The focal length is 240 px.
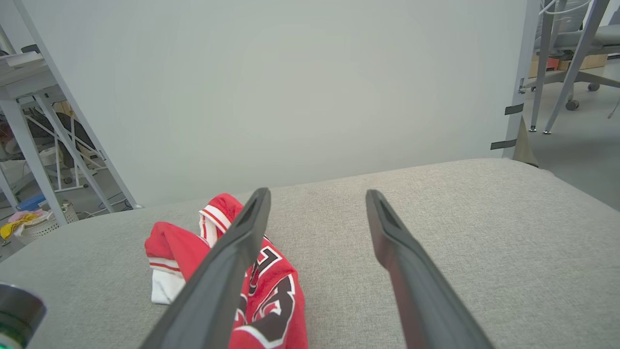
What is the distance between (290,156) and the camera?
27.32 inches

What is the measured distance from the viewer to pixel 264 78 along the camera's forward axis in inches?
23.57

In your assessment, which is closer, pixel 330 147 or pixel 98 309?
pixel 98 309

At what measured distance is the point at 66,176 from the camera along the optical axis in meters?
2.137

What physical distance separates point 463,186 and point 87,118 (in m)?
0.986

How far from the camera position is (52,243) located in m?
0.456

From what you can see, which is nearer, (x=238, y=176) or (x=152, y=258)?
(x=152, y=258)

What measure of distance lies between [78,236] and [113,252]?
0.165m

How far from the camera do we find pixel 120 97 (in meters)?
0.652

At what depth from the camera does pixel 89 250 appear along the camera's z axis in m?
0.392

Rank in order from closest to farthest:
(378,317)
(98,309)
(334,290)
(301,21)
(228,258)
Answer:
(228,258), (378,317), (334,290), (98,309), (301,21)

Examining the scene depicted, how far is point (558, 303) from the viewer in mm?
191

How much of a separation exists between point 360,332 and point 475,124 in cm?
62.3

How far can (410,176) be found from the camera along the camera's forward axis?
0.426m

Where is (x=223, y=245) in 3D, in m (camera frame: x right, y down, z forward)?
(-0.027, 0.023, 0.075)

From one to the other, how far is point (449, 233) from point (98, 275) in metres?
0.480

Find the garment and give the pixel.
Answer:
(271, 296)

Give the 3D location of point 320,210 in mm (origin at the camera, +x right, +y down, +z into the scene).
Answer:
(17, 59, 372)
